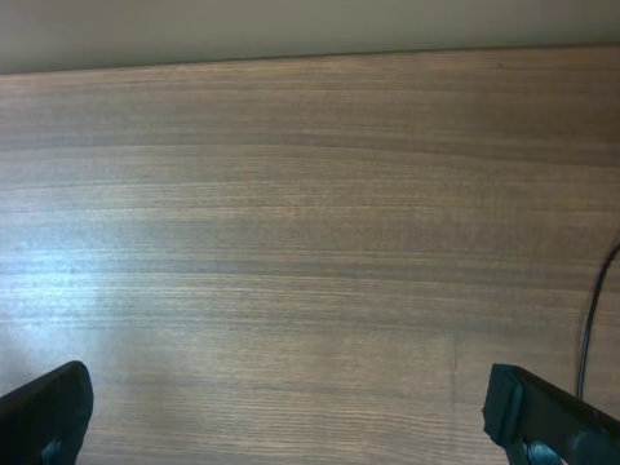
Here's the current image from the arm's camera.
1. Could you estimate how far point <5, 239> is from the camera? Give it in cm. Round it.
Its depth is about 41 cm.
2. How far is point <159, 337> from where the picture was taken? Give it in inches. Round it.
Somewhere near 15 in.
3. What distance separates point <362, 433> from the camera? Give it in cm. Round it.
Estimated at 35 cm.
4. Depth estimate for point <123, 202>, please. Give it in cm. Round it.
About 41 cm from the camera.
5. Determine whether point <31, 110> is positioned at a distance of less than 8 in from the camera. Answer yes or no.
no
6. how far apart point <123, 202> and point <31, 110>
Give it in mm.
Somewhere around 163 mm.
